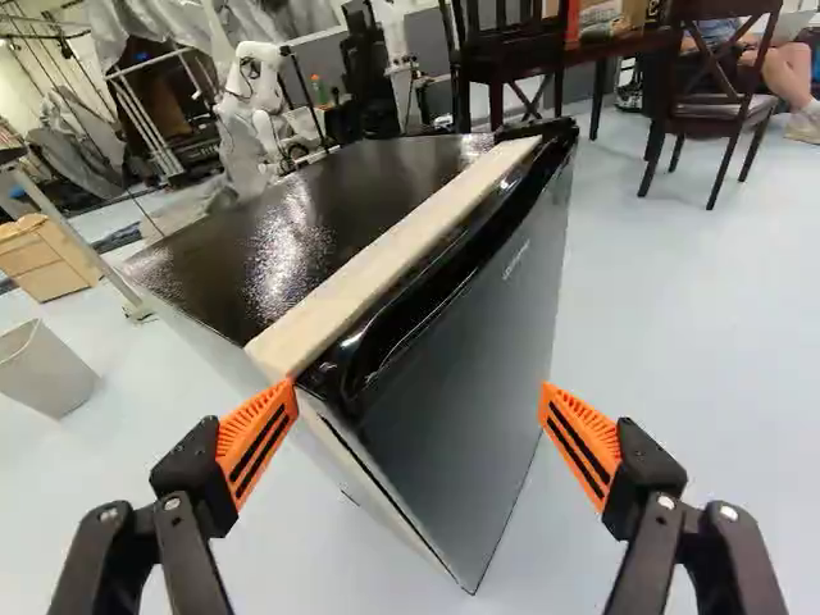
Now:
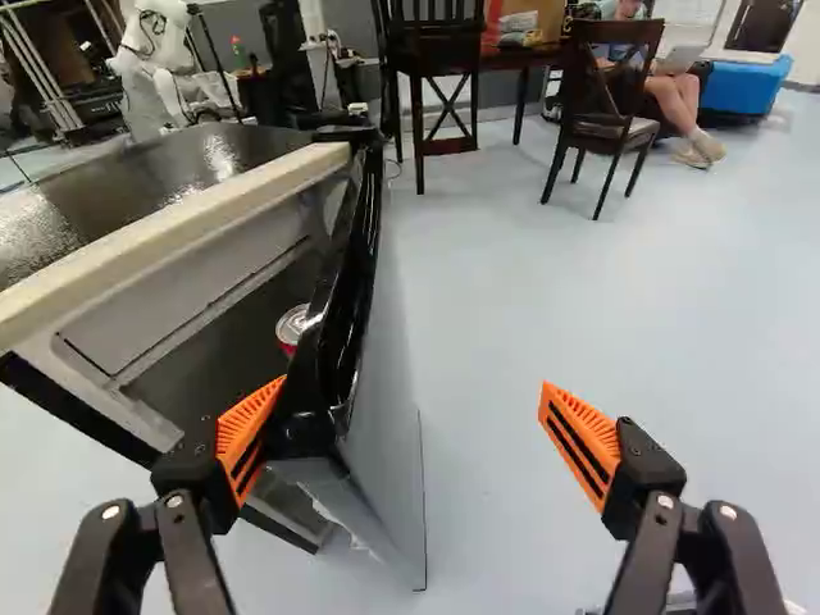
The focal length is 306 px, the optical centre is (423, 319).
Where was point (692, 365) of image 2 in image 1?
out of view
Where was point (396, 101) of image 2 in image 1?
[467, 113]
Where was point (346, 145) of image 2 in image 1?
[539, 138]
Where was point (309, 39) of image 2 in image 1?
[393, 63]
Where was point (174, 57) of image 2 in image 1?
[269, 98]
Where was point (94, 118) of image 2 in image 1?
[192, 163]
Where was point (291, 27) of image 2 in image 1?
[368, 56]
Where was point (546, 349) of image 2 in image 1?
[684, 358]
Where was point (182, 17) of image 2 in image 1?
[275, 59]
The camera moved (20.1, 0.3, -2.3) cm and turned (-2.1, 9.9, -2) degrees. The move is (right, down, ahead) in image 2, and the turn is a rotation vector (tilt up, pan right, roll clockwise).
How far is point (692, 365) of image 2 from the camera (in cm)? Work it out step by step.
Match in image 1: out of view, so can't triangulate
Depth ≈ 106.4 cm
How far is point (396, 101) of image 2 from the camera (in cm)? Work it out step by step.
Match in image 1: (467, 113)
Lens distortion: small
Corrected for the turn = (467, 113) rotated by (2.1, -9.9, 2) degrees = (422, 100)
Disparity in x = 422 − 396 = 26 px
Pixels from centre = 422 − 423 = -1 px
Depth = (focal length × move right − pixels from centre × move ahead) ÷ disparity = (306 × 20.1 − (-1) × (-2.3)) ÷ 26 = (6150.6 − 2.3) ÷ 26 = 6148.3 ÷ 26 = 236.5 cm
